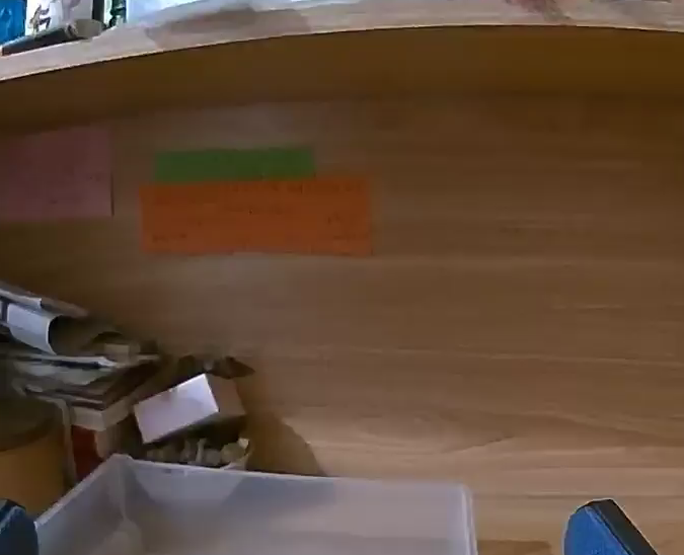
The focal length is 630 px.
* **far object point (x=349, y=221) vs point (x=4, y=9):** Point (x=349, y=221)
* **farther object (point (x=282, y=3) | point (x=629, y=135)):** Point (x=629, y=135)
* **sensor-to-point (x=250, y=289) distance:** 0.534 meters
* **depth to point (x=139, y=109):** 0.507 meters
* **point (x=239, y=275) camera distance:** 0.534 meters
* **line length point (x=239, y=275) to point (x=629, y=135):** 0.347 meters
